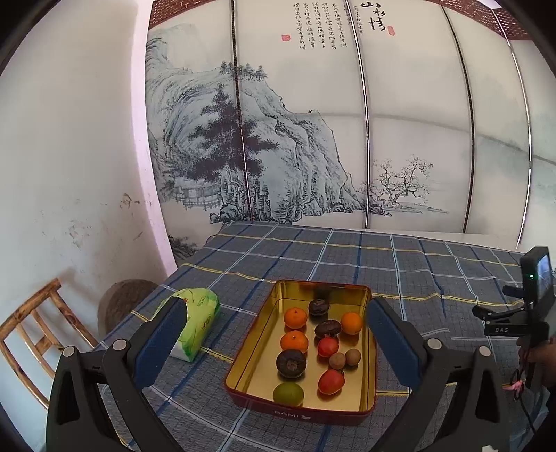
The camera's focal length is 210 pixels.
d(point (x=185, y=73), point (x=429, y=155)) (cm):
108.8
point (x=167, y=98) vs point (x=234, y=350) depth delta (cm):
43.5
point (x=379, y=95) distance to camera (cm):
62.0
point (x=429, y=155) camera range (cm):
64.7
point (x=185, y=73) depth (cm):
67.7
lens-to-point (x=289, y=183) distance (cm):
83.3
